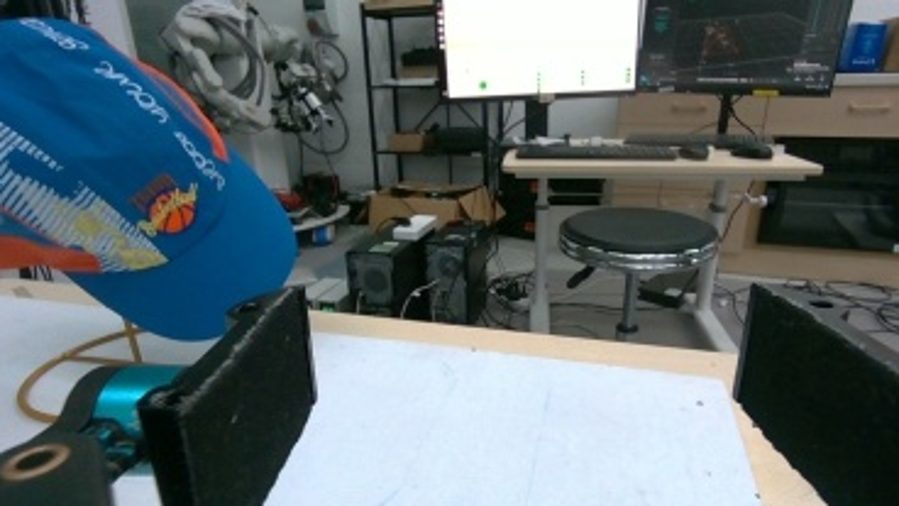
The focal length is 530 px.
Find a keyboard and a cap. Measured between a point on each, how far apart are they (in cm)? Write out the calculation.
Keyboard: at (528, 152), depth ≈ 150.1 cm
Cap: at (108, 191), depth ≈ 33.7 cm
Difference across the image ≈ 51.8 cm
Depth difference = 150.1 - 33.7 = 116.4 cm
Straight-line distance = √(difference across the image² + depth difference²) = √(51.8² + 116.4²) = 127.4 cm
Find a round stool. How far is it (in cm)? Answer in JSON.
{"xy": [638, 240], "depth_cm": 102.2}
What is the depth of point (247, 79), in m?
2.839
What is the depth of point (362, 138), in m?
3.473
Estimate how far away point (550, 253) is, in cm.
290.9
